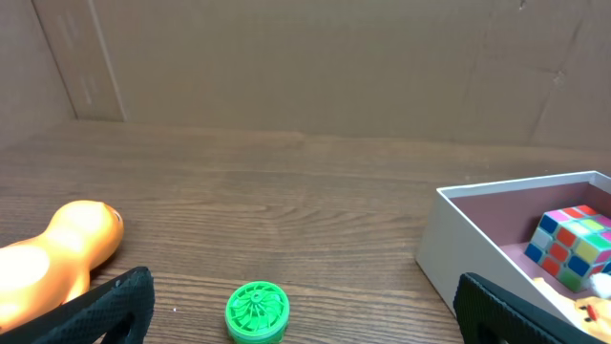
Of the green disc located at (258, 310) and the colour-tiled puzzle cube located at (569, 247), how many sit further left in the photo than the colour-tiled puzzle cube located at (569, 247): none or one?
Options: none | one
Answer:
one
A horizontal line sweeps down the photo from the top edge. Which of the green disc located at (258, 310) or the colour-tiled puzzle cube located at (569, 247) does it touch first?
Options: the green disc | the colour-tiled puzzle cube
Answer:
the colour-tiled puzzle cube
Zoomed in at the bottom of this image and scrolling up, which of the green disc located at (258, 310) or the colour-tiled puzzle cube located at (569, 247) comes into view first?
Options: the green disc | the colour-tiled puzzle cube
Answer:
the green disc
